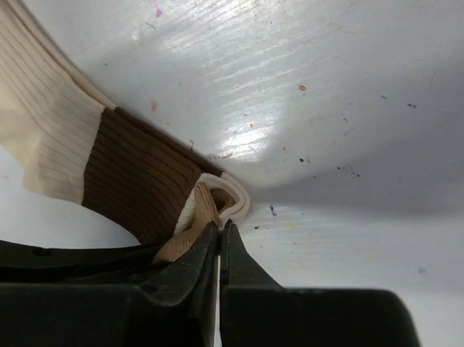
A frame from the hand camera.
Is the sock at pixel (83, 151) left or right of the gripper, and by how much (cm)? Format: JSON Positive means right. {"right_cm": -8.2}
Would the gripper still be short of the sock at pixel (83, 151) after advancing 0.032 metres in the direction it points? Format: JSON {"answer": true}
